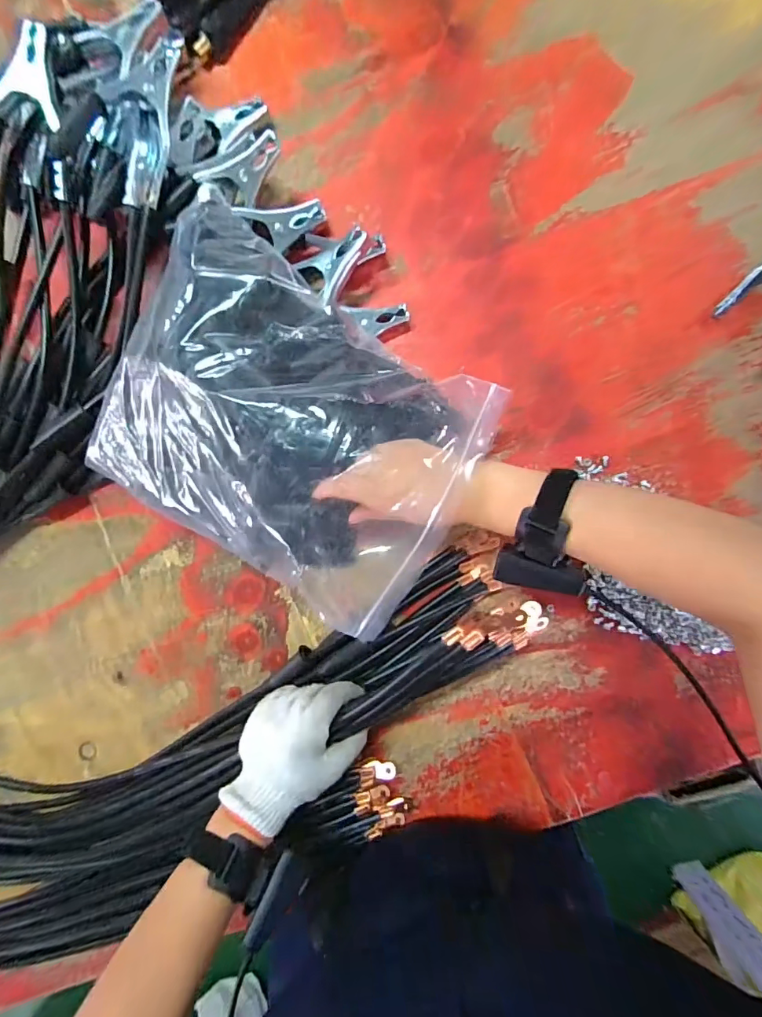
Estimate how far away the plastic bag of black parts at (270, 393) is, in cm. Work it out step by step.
Edge pixels: (131, 336), (441, 541)
Real span ~ 31.8 cm
Span in the image = sqrt((441 - 131)**2 + (541 - 336)**2) = 372 px
Focal length ~ 460 px
Distance = focal length * real span / span in the image = 460 * 31.8 / 372 = 39.3 cm
